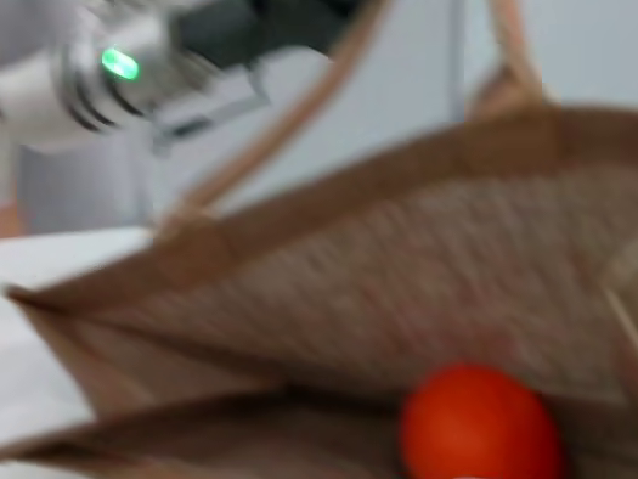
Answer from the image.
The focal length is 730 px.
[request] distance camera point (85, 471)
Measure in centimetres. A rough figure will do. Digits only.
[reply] 36
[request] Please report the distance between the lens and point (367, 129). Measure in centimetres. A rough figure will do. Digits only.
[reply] 87
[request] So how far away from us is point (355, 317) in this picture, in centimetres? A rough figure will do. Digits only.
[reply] 37
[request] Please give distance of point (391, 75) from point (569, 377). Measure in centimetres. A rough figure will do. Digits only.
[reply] 54
